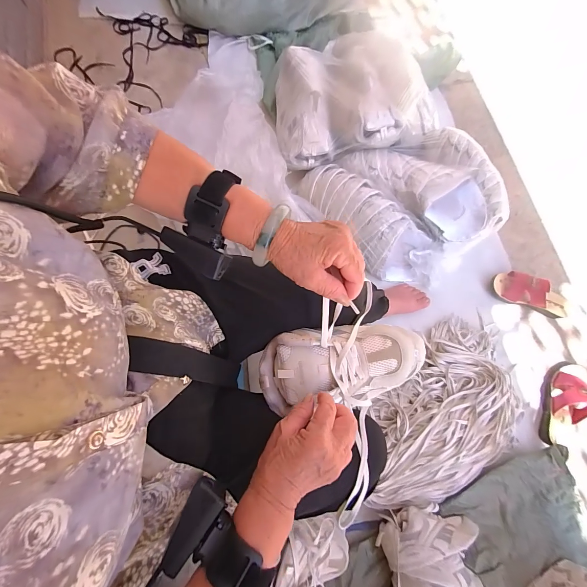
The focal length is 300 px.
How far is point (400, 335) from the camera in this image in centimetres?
40.9

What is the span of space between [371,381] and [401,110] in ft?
2.285

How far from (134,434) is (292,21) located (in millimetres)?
1346

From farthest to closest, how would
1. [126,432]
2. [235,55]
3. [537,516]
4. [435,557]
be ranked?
[235,55], [537,516], [435,557], [126,432]

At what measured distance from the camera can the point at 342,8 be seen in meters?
1.036

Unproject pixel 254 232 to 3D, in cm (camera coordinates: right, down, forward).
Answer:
(-3.6, -5.6, 27.6)

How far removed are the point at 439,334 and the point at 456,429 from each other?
24.4cm

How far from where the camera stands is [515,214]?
94.8cm

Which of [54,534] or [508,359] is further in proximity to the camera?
[508,359]

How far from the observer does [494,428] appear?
0.695 metres

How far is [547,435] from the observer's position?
0.766 metres

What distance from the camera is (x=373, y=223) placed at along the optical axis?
744mm

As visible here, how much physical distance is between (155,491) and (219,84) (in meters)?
0.916

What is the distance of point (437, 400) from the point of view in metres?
0.734

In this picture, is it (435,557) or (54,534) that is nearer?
(54,534)

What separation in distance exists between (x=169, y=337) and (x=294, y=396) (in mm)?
179

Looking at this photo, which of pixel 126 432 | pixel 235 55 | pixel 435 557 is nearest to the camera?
pixel 126 432

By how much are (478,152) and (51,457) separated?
1.016m

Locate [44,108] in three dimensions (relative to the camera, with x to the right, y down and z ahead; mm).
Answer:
(-171, -128, 204)

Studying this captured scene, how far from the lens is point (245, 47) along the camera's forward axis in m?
1.030

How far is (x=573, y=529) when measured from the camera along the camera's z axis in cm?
73.9

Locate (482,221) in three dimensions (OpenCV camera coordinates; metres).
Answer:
(0.474, -0.180, 0.744)
